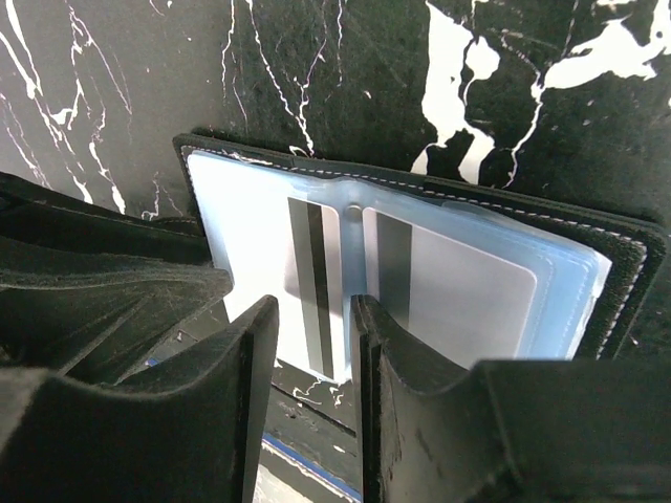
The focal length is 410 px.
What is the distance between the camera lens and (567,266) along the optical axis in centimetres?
9.8

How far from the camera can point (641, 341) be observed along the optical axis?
4.30 inches

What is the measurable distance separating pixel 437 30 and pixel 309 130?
0.158ft

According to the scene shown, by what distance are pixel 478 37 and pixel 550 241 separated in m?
0.05

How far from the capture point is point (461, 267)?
116mm

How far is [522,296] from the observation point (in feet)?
0.36

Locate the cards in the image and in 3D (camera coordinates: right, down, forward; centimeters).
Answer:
(461, 288), at (3.6, 1.0, 11.9)

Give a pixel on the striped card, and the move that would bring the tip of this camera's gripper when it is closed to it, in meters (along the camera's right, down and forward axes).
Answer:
[312,263], offset (0.000, -0.014, -0.002)

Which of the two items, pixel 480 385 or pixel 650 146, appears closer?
pixel 480 385

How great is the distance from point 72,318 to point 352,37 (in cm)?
12.1

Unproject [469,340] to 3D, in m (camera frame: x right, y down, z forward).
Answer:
(0.041, 0.026, 0.127)

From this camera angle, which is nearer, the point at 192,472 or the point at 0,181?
the point at 192,472

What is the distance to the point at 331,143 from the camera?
127mm

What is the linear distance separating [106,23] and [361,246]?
0.12m

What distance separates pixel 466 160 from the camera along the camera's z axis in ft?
0.35

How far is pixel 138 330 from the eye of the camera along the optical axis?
0.501 ft

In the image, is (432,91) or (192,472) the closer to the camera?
(192,472)

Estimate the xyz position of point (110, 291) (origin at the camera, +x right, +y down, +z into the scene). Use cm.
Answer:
(-7.5, 1.2, 13.6)

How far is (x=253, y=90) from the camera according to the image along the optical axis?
0.13 meters
